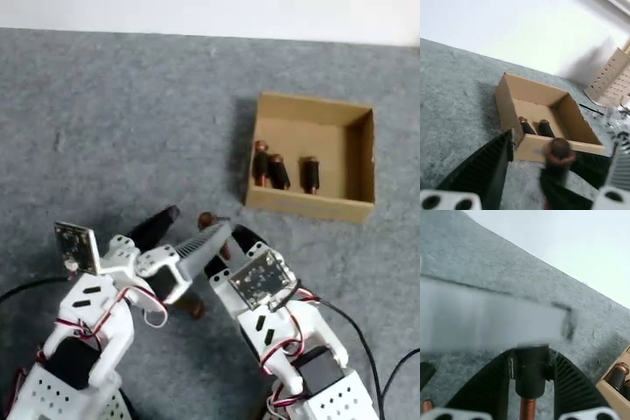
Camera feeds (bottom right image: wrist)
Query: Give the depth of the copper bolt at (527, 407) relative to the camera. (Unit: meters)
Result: About 0.122 meters.
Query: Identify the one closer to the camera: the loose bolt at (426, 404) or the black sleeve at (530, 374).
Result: The black sleeve.
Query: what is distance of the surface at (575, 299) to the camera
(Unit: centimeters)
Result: About 40.5 centimeters.
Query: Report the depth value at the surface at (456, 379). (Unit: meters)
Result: About 0.217 meters.
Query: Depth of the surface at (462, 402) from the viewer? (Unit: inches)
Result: About 3.2 inches.
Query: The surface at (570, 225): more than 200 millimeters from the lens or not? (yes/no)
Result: Yes.
